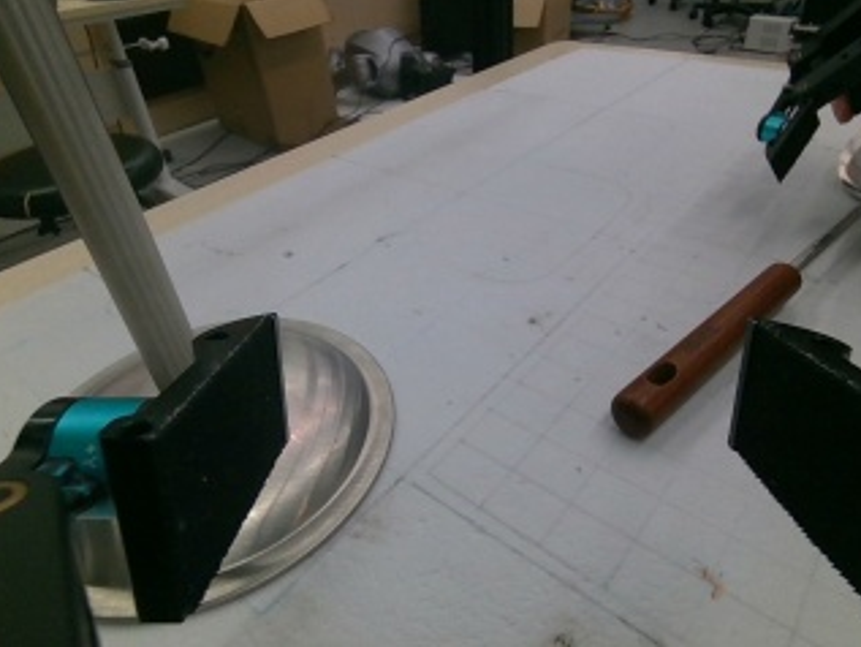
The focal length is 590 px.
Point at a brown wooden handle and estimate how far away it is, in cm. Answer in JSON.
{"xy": [653, 395], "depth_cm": 21.9}
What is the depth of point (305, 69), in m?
2.193
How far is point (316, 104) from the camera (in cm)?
228.8
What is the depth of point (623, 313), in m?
0.285
